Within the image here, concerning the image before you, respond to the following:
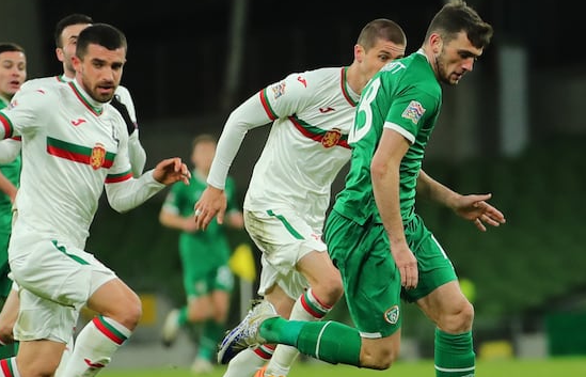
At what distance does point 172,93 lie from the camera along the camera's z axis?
61.8 m

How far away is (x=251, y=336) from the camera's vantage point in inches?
619

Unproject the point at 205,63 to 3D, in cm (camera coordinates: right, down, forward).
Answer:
(-188, -268, 6204)

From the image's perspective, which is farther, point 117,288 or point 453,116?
point 453,116

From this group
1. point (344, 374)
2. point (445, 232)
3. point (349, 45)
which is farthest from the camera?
point (349, 45)

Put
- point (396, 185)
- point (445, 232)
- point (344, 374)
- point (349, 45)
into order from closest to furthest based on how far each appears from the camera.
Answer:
point (396, 185) → point (344, 374) → point (445, 232) → point (349, 45)

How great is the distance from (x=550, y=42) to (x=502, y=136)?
3.55 m

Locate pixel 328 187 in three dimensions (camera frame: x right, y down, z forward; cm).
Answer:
(22, -1, 1833)

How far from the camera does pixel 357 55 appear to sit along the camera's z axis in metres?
17.6

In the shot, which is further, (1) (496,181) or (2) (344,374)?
(1) (496,181)

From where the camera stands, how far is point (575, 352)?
133 ft

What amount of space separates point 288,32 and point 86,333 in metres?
45.7

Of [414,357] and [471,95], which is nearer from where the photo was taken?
[414,357]

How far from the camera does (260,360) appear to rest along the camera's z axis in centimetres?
1709

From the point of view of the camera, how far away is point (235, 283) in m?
44.6

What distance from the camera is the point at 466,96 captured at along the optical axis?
5424 centimetres

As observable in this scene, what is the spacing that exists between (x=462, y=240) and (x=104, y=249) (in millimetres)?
6541

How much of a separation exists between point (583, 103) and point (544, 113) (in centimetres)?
87

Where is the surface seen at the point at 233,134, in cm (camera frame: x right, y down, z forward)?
(-35, -32, 1716)

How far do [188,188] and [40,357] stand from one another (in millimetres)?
18544

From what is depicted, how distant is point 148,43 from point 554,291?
21681 mm

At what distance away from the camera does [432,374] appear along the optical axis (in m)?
30.8

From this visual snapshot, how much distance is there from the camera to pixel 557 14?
2245 inches
